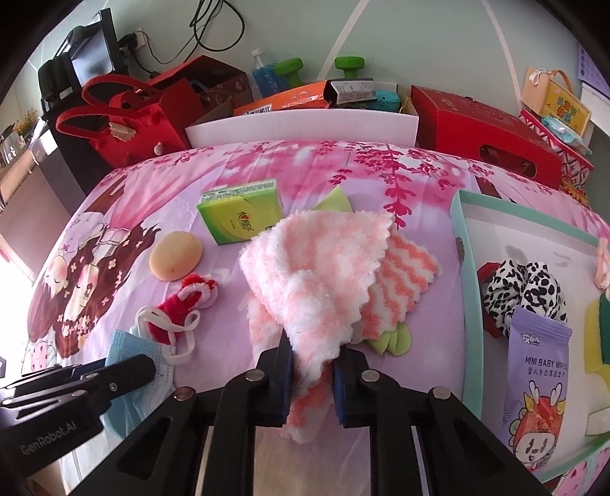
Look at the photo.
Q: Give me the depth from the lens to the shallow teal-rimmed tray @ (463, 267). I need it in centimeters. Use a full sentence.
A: Relative to the camera, the shallow teal-rimmed tray @ (463, 267) sits at a depth of 14.7 centimeters.
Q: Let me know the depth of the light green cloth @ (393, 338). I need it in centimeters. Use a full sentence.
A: The estimated depth of the light green cloth @ (393, 338) from the camera is 13.0 centimeters.
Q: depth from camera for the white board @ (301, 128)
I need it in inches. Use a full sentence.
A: The white board @ (301, 128) lies at roughly 12.4 inches from the camera.
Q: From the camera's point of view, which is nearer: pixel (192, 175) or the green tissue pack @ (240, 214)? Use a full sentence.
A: Between pixel (192, 175) and the green tissue pack @ (240, 214), the one more in the foreground is the green tissue pack @ (240, 214).
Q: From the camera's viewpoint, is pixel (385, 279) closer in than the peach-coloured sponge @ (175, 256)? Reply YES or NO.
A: YES
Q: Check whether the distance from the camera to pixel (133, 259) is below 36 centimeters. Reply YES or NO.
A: YES
